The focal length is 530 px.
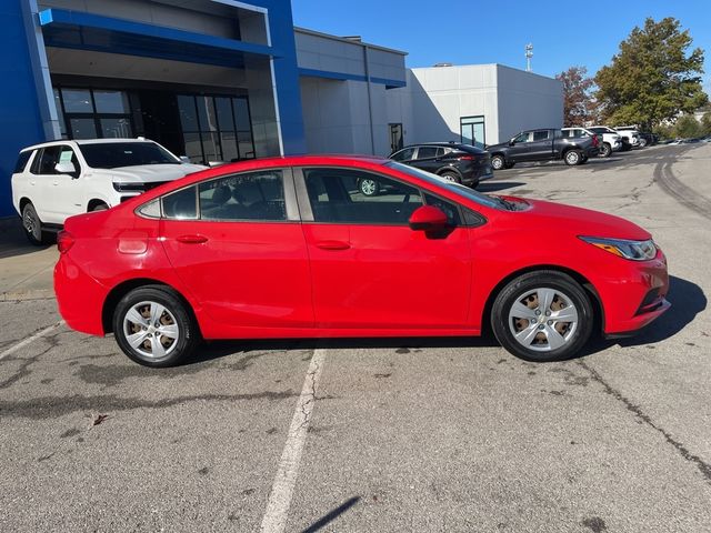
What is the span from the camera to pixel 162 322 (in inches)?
170

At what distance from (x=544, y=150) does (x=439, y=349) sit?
902 inches

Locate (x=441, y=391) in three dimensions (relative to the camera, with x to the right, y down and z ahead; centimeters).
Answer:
(60, 87, 369)

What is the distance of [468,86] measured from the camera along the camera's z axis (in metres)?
36.7

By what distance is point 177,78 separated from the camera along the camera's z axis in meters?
20.2

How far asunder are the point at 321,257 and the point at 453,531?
2.14 m

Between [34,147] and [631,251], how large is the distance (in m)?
10.4

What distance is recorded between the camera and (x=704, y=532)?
2.28 meters

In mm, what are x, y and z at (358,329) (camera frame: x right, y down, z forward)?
(22, 490, 4121)

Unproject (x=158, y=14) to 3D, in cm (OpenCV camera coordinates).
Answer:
(-586, -748, 1570)

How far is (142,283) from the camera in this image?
14.2ft

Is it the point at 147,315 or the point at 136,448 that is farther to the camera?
the point at 147,315

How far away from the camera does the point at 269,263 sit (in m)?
4.04

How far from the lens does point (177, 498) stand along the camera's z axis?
108 inches

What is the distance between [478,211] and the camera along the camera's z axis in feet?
13.0

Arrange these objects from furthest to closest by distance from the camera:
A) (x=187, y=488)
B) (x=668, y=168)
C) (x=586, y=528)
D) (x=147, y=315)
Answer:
1. (x=668, y=168)
2. (x=147, y=315)
3. (x=187, y=488)
4. (x=586, y=528)

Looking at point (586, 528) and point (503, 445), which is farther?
point (503, 445)

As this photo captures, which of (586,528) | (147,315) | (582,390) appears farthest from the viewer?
(147,315)

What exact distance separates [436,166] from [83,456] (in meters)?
13.6

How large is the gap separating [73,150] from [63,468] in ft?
24.4

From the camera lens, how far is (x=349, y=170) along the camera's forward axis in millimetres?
4176

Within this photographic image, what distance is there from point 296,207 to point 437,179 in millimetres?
1209

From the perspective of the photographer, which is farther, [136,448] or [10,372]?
[10,372]
